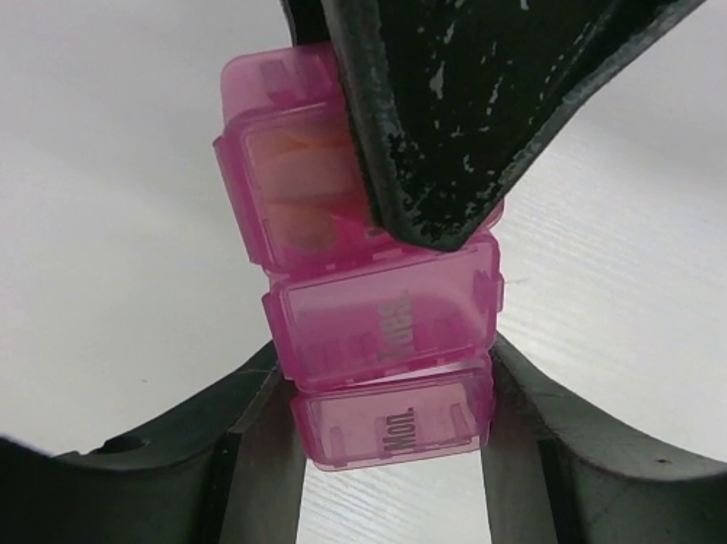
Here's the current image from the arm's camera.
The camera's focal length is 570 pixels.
[request] i need the depth for the spot at pixel 100,90
1. 0.072 m 2. 0.132 m 3. 0.243 m
[reply] 3
[request] Okay, the spot at pixel 232,455 versus the spot at pixel 698,376: which one's closer to the camera?
1. the spot at pixel 232,455 2. the spot at pixel 698,376
[reply] 1
[request] What's the distance between the spot at pixel 74,395 and the spot at pixel 232,455?
1. 0.221 m 2. 0.069 m 3. 0.124 m 4. 0.394 m
[reply] 1
[request] quick check: the spot at pixel 74,395 or the spot at pixel 290,68 closer to cam?
1. the spot at pixel 74,395 2. the spot at pixel 290,68
[reply] 2
[request] What depth does the camera see the spot at pixel 675,324 at?
1. 0.239 m 2. 0.161 m 3. 0.354 m 4. 0.108 m
[reply] 1
[request] how far away is the spot at pixel 0,239 from the camera in this shot
1. 1.259 m 2. 0.255 m 3. 0.434 m 4. 0.739 m
[reply] 2
